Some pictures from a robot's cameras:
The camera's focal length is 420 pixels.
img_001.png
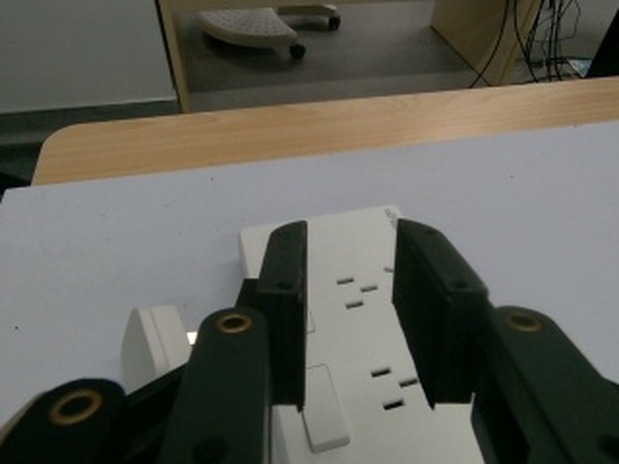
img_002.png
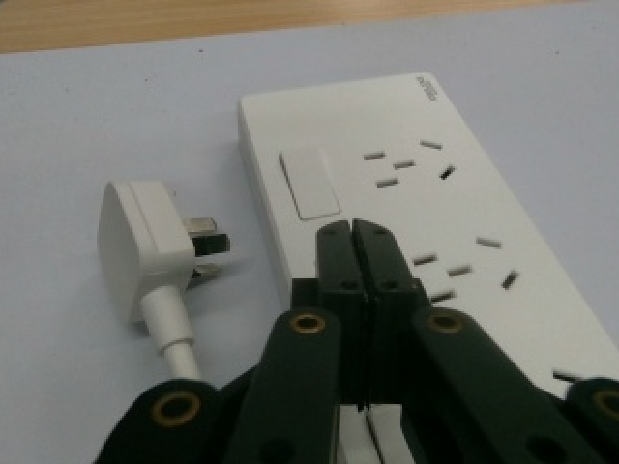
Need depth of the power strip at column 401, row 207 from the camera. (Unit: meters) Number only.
0.14
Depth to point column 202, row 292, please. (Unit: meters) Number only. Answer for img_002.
0.15
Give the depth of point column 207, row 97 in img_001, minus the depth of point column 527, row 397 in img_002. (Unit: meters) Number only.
1.44
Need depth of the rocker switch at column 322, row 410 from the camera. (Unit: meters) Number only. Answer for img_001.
0.15
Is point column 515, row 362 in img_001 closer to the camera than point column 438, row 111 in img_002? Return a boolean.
True
